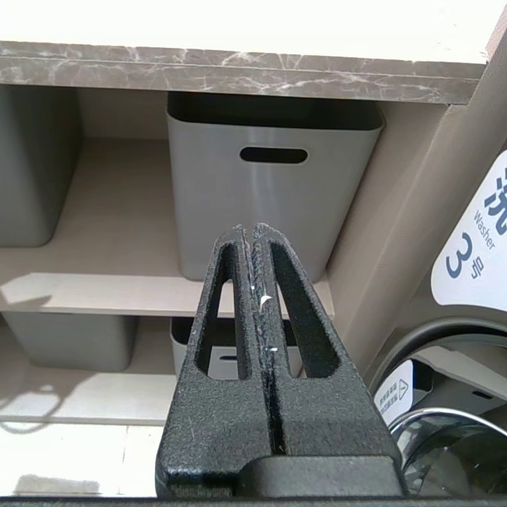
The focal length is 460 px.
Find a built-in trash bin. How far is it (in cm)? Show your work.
Position in the image: (268, 152)
Opposite edges: (174, 185), (354, 192)
Apparent size = sqrt((354 - 174)**2 + (192 - 185)**2) = 180 px
True size ~ 22.9 cm
Depth = focal length * true size / apparent size = 460 * 22.9 / 180 = 58.5 cm
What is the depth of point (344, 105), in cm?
55.5
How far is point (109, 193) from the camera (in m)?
0.881
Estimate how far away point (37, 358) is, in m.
1.028
